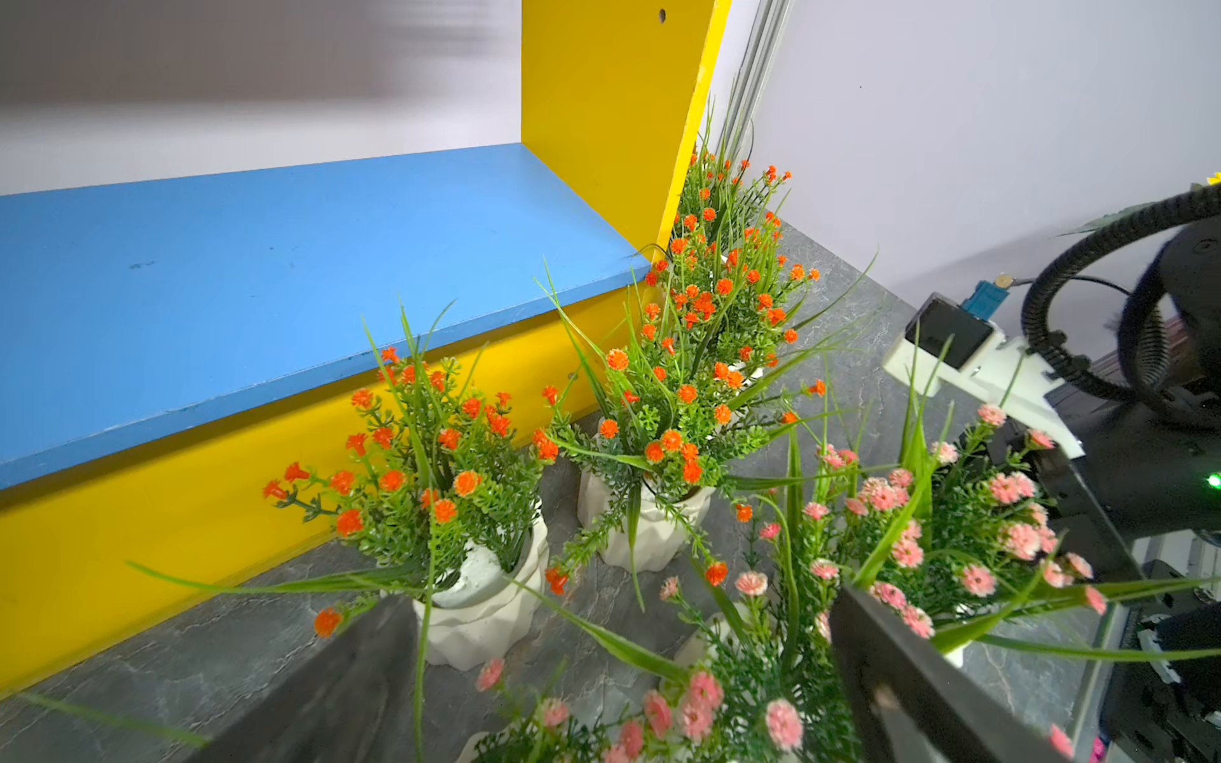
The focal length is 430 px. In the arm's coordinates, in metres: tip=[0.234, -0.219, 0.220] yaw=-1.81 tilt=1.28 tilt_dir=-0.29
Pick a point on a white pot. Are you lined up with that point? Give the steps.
White pot: pixel (659, 536)
Where the gripper would land, going straight down: (580, 691)
Offset right in the image ≈ 0.056 m
Offset up in the image ≈ 0.097 m
Image right, in the arm's axes = (cos(yaw), sin(yaw)) = (cos(-1.81), sin(-1.81)) = (-0.237, -0.972)
Image up, in the arm's axes = (-sin(yaw), cos(yaw)) = (0.972, -0.237)
Move = offset right × image right + offset up × image up = 0.056 × (-0.237, -0.972) + 0.097 × (0.972, -0.237) = (0.081, -0.077) m
Goal = tip + move = (0.234, -0.219) + (0.081, -0.077) = (0.315, -0.296) m
Length of the move = √(0.081² + (-0.077)²) = 0.112 m
Lined up (within 0.02 m)? 0.112 ≥ 0.02, so no
